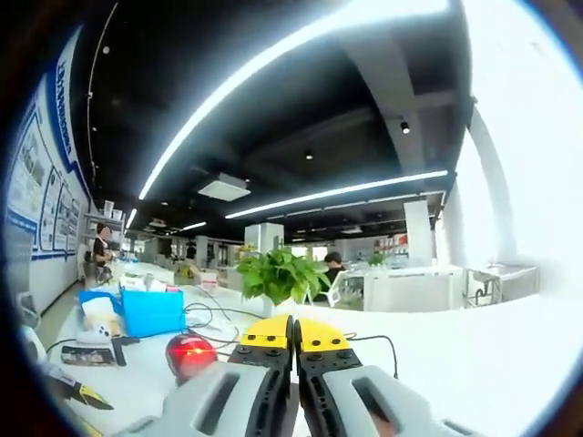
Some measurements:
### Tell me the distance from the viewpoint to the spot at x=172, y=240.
The spot at x=172, y=240 sits about 501 cm away.

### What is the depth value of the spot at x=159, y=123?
Roughly 196 cm.

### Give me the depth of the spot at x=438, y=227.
487 cm.

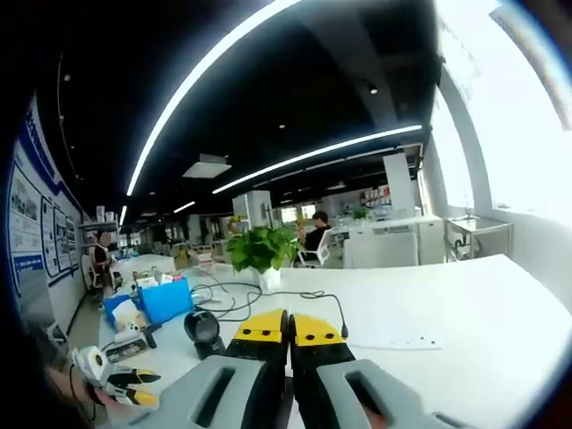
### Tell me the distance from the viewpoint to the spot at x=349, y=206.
The spot at x=349, y=206 sits about 495 cm away.

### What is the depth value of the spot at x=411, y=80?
Roughly 176 cm.

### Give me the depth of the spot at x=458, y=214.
221 cm.

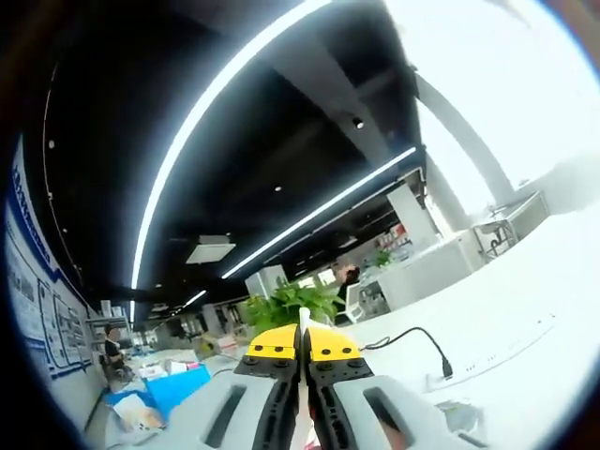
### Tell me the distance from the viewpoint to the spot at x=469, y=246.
The spot at x=469, y=246 sits about 200 cm away.

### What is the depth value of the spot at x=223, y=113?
Roughly 164 cm.

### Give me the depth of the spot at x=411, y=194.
486 cm.

